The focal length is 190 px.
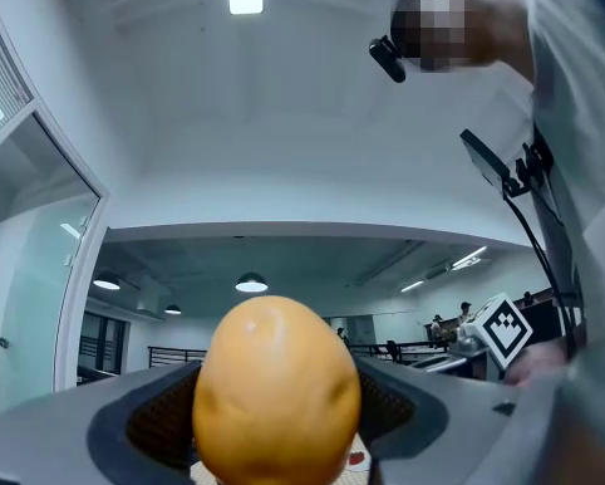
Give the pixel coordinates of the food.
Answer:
[276, 400]

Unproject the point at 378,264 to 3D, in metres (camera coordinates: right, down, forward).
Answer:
(2.554, 0.693, 6.221)

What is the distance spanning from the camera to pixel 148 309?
11.037 ft

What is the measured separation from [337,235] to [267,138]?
1295mm

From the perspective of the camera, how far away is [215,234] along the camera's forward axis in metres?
1.467

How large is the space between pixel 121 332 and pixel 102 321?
938 millimetres

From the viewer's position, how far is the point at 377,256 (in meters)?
5.734

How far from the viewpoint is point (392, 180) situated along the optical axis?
195.8 cm

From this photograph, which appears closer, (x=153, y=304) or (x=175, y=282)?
(x=153, y=304)

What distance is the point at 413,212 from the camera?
5.849 ft

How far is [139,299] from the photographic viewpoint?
3248mm

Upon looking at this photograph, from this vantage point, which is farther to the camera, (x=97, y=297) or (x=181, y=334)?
(x=181, y=334)

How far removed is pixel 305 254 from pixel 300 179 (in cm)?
354.2

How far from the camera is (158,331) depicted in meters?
5.314

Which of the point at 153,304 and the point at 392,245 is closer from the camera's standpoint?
the point at 153,304

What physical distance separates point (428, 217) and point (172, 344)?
26.169 ft

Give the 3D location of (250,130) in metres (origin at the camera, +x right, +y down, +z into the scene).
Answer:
(-0.558, -1.316, 2.002)

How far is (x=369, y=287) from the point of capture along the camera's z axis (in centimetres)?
767.7
